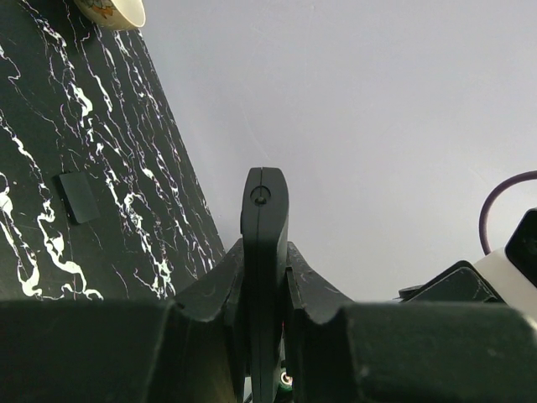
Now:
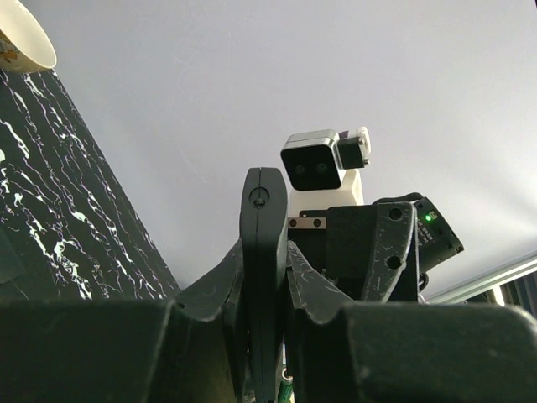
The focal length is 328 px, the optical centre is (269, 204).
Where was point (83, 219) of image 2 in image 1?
[151, 176]
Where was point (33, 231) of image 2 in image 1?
[108, 180]
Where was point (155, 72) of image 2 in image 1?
[232, 41]
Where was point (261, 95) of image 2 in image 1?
[335, 74]
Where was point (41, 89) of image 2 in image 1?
[127, 48]
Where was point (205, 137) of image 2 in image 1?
[272, 111]
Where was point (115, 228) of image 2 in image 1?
[177, 189]
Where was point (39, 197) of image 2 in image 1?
[117, 150]
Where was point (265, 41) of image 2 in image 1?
[349, 17]
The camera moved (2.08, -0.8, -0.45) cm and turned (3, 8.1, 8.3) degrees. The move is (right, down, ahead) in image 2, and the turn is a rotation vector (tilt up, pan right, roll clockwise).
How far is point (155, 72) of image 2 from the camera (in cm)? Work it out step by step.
Match in image 1: (232, 41)
Lens distortion: small
With the camera's turn undone = (232, 41) rotated by (-3, -8.1, -8.3) degrees = (163, 68)
Shift in x = 163 - 155 = 8 px, too small to triangulate
Depth ≈ 68.2 cm
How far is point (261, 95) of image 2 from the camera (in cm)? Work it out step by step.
Match in image 1: (335, 74)
Lens distortion: small
With the camera's turn undone = (335, 74) rotated by (-3, -8.1, -8.3) degrees = (270, 91)
Shift in x = 270 - 261 = 9 px, too small to triangulate
Depth ≈ 70.3 cm
